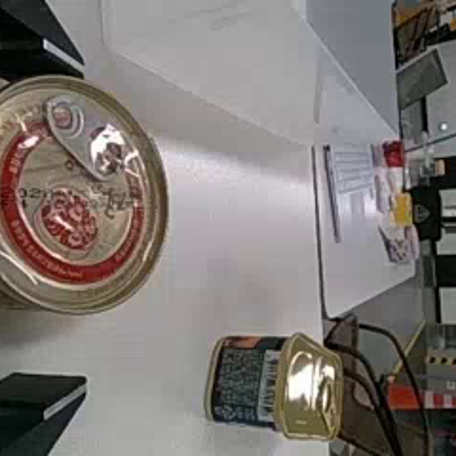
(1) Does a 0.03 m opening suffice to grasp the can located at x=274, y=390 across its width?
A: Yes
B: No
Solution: B
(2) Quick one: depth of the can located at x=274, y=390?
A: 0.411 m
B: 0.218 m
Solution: B
